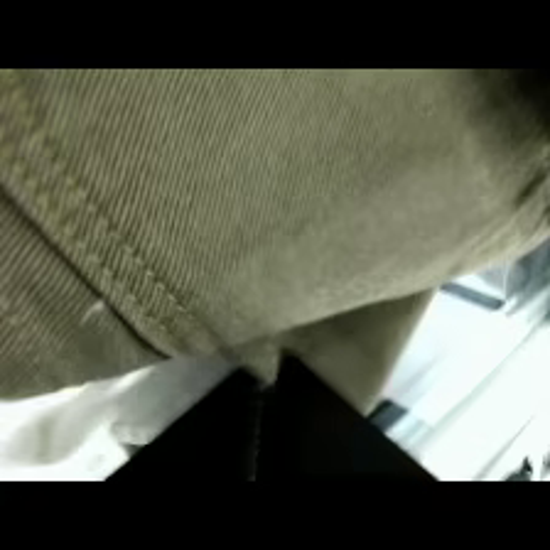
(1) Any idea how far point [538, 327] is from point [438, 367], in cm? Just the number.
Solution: 15.3
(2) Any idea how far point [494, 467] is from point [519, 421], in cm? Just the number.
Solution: 4.8
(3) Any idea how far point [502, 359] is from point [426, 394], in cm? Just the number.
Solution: 10.5
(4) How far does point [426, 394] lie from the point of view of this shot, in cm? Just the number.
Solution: 38.8
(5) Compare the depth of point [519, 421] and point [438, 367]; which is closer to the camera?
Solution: point [438, 367]
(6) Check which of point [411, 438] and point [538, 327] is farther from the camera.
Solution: point [538, 327]
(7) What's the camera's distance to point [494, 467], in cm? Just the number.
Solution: 51.8
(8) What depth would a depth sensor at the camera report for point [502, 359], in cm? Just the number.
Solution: 45.7
